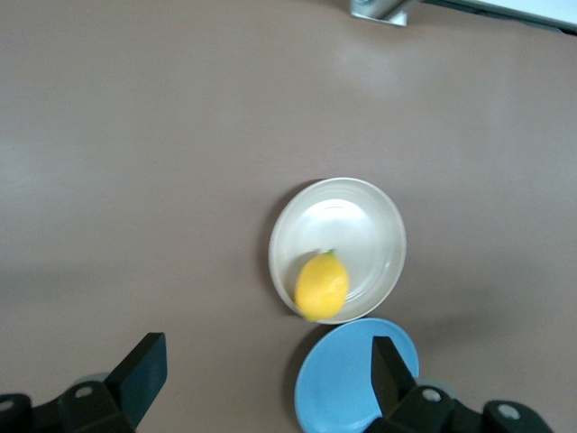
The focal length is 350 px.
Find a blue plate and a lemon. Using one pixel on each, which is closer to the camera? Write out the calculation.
Blue plate: pixel (335, 400), depth ≈ 49.9 cm
Lemon: pixel (321, 290), depth ≈ 43.3 cm
Depths: 43.3 < 49.9
Answer: lemon
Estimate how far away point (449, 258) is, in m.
0.555
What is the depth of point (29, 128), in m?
0.365
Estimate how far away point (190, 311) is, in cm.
43.4
